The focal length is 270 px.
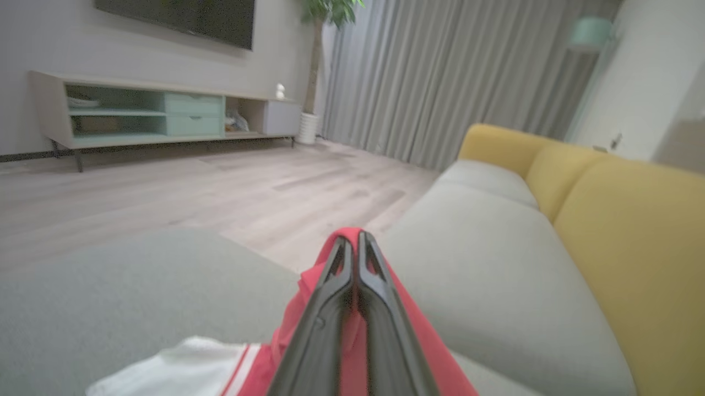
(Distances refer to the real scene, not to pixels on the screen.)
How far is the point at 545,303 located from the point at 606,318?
226 millimetres

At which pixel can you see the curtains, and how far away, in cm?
(412, 82), 334.7 cm

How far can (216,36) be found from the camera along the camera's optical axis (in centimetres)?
214.8

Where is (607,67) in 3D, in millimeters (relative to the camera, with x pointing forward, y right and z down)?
(2248, 2213, -1334)

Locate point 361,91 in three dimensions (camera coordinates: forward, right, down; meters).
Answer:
(3.655, 0.120, -1.740)

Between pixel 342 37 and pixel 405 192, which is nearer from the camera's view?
pixel 405 192

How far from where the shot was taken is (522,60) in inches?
111.11

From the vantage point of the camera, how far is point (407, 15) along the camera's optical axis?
3148 millimetres

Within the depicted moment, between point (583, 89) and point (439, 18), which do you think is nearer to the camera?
point (583, 89)

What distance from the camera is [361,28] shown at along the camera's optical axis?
11.173ft

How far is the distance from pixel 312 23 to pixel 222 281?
3581 mm

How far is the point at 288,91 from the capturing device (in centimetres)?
316.3

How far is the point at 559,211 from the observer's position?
1277 millimetres

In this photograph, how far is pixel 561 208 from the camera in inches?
49.76

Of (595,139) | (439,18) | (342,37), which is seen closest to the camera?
(595,139)

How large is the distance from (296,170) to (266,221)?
1038 millimetres

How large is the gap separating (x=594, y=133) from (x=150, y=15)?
329.8 centimetres

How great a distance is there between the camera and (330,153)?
10.521 feet
